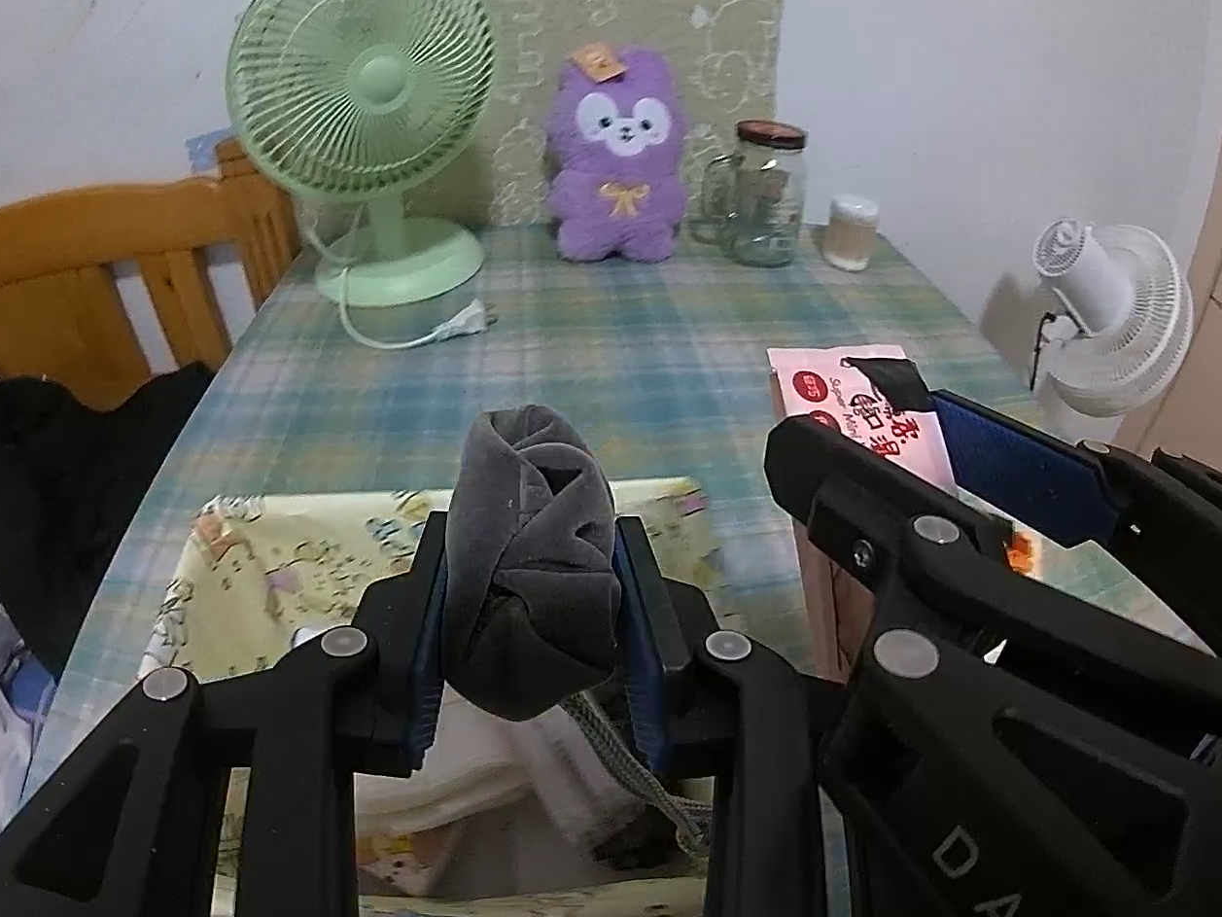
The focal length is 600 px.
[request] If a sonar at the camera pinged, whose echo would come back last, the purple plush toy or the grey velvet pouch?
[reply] the purple plush toy
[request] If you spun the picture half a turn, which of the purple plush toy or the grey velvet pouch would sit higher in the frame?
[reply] the grey velvet pouch
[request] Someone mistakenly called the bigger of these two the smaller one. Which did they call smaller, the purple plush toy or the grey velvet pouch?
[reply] the purple plush toy
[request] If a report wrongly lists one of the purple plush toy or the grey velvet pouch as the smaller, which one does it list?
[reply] the purple plush toy
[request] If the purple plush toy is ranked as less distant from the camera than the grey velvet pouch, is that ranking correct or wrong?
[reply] wrong
